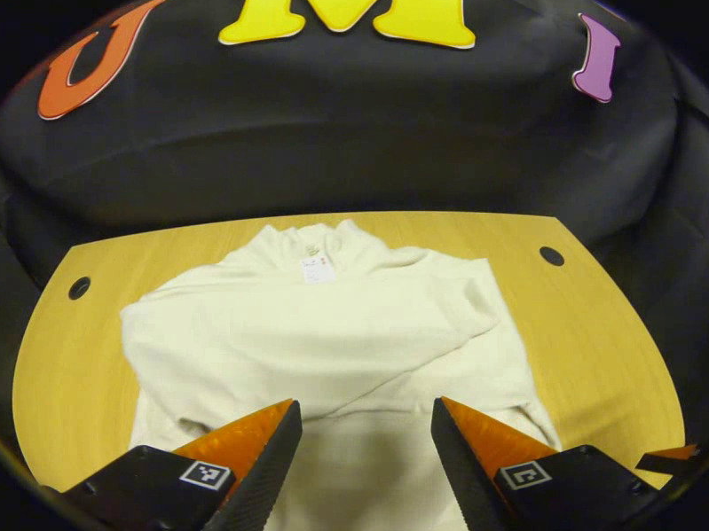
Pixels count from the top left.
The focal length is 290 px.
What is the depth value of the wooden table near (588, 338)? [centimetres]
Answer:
approx. 26.9 cm
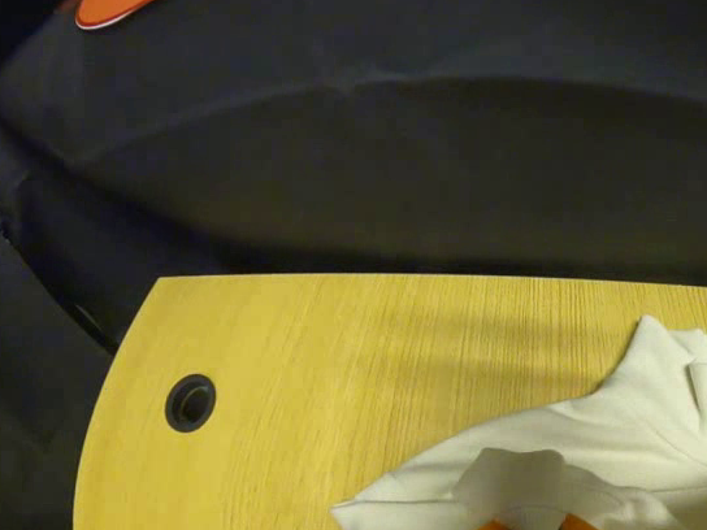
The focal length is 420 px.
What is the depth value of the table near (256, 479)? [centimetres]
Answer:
approx. 25.4 cm
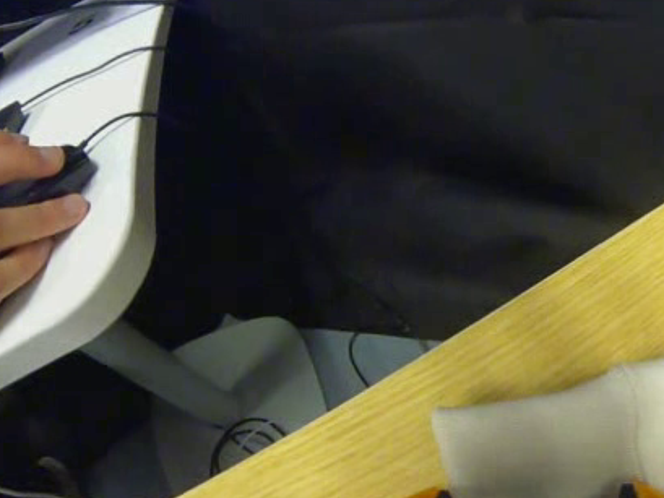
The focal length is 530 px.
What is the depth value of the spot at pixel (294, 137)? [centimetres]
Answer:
approx. 73.2 cm
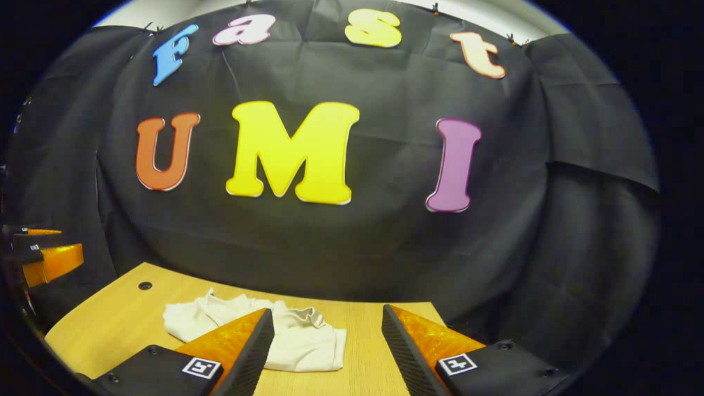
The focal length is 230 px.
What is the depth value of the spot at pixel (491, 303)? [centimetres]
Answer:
approx. 71.2 cm
